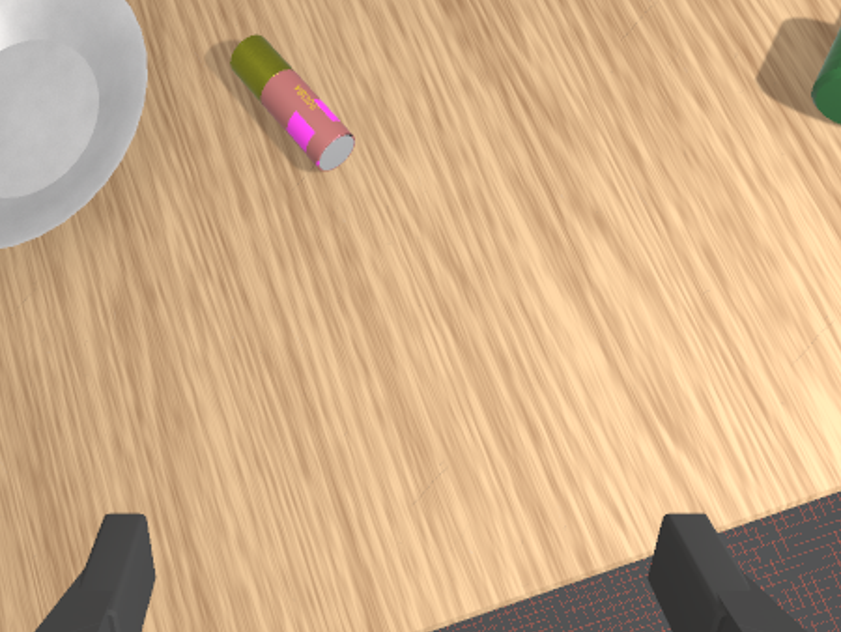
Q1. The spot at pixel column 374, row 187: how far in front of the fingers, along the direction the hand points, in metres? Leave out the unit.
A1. 0.265

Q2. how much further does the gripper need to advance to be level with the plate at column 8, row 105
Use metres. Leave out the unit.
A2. 0.340

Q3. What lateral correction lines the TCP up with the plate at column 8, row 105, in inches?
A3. left: 7.0

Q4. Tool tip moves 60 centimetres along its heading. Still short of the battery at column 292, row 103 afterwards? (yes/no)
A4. No

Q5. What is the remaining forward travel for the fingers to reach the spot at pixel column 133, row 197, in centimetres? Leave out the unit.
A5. 29.2

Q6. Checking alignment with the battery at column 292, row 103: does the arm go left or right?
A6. left

